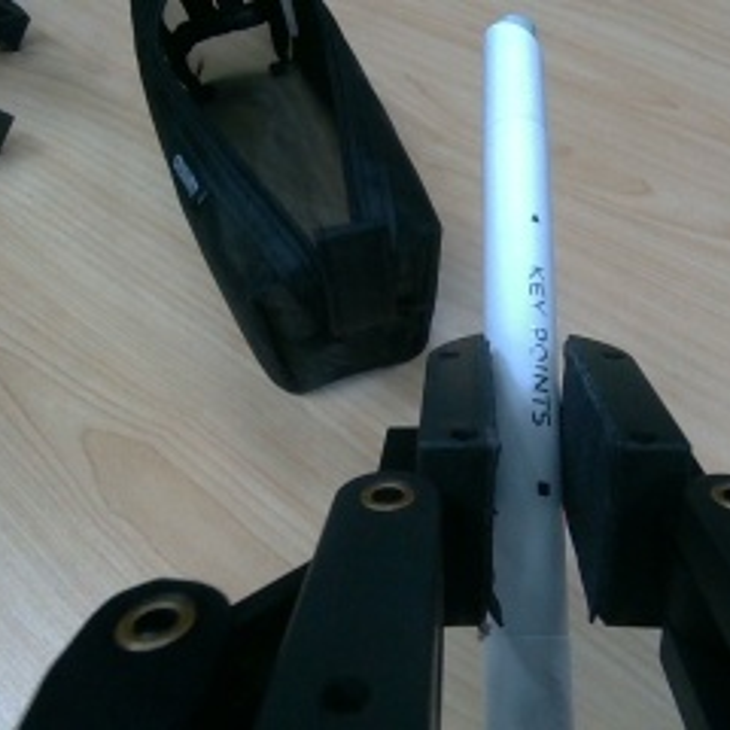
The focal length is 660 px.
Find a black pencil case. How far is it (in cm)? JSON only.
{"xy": [296, 177], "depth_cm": 29.2}
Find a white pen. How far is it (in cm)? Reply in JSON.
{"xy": [527, 649], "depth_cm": 8.9}
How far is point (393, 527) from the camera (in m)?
0.067
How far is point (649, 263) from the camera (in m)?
0.268
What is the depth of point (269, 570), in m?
0.198
